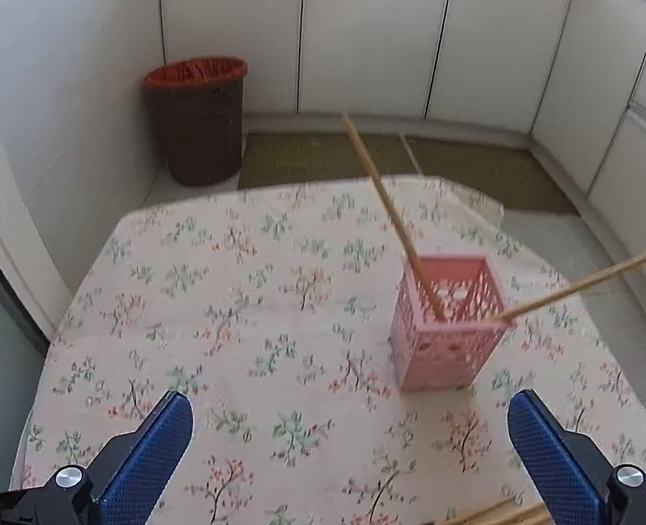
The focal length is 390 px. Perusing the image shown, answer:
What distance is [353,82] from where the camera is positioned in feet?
3.551

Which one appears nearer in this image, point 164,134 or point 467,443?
point 467,443

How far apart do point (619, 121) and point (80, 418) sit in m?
1.197

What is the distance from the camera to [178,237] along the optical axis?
1.491 feet

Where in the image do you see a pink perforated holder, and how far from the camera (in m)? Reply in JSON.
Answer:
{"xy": [447, 329], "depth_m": 0.251}

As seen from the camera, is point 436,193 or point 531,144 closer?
point 436,193

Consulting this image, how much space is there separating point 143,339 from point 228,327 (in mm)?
88

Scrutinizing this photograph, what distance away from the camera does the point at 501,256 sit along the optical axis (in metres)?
0.457

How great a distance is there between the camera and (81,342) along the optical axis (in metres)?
0.343

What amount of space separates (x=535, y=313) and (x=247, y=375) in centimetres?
31.5

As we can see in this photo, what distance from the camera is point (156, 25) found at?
34.06 inches

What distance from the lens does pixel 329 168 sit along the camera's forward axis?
1066mm

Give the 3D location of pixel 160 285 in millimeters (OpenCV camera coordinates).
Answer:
(-179, 24, 403)

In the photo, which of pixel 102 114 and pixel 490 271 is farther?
pixel 102 114

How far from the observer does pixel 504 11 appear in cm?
89.3

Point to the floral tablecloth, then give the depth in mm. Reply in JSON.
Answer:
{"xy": [257, 316], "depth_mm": 378}

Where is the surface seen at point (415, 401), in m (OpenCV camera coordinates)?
(0.079, 0.121, 0.317)

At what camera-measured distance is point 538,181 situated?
1118 millimetres

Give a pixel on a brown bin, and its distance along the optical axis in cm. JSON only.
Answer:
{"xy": [197, 120], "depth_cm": 85.0}

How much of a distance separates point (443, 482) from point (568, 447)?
0.237 meters
